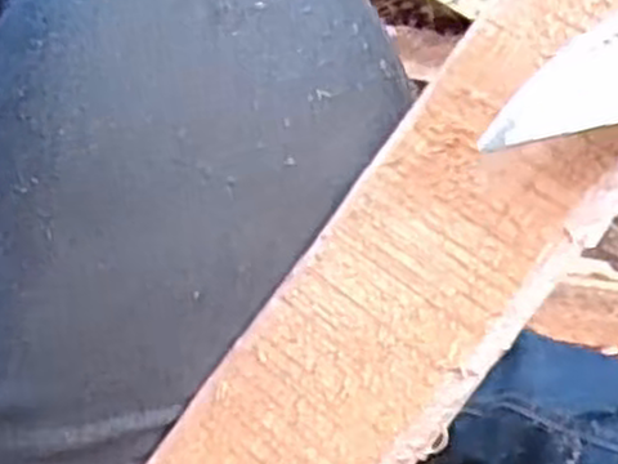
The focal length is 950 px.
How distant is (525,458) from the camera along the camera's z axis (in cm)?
57.4

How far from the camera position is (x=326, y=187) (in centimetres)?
22.1

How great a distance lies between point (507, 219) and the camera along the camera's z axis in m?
0.209

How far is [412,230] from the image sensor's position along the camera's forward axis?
0.215 m

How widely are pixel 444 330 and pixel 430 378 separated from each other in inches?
0.41

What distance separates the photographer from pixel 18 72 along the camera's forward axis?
218 mm

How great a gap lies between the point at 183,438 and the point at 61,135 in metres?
0.078

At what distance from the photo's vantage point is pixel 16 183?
0.706ft

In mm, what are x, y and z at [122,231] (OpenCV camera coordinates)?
(-41, 0, 208)

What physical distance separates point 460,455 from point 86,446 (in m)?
0.391

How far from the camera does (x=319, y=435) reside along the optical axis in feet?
0.709

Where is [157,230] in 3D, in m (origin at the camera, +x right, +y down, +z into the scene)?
(-0.034, 0.000, 0.207)

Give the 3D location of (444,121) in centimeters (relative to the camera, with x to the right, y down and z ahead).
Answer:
(2.8, -2.4, 21.4)

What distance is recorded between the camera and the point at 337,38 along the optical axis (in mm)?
219

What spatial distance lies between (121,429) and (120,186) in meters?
0.062

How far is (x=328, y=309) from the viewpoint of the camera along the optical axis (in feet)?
0.716

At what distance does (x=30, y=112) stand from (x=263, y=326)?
0.242ft
